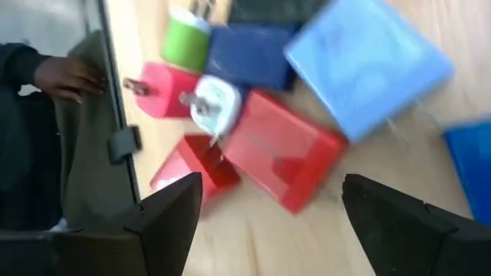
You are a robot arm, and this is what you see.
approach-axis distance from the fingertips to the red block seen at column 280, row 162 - 0.9 inches
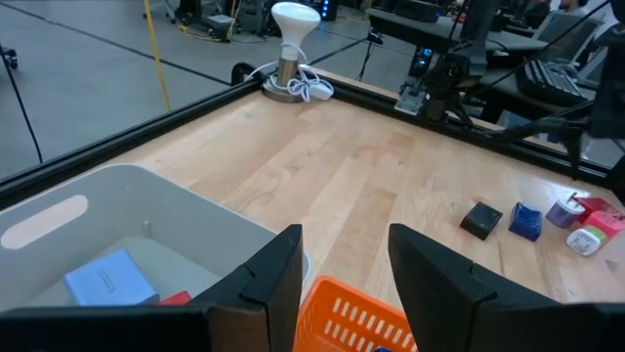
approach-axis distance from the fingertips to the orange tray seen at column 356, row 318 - 3.6 inches
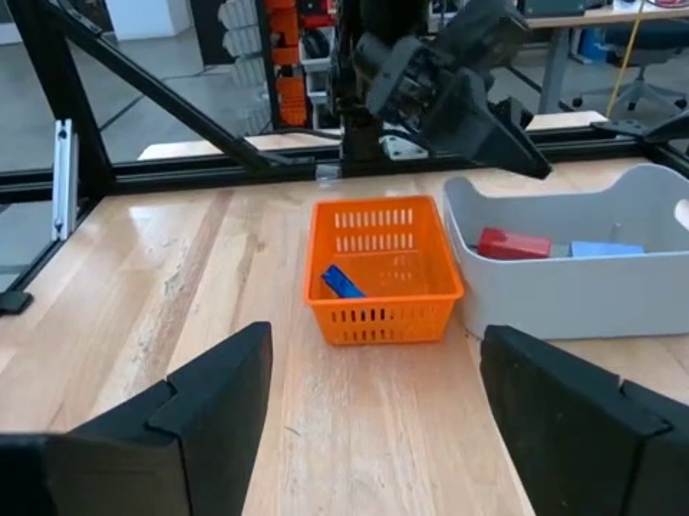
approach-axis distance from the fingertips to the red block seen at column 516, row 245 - 10.6 inches
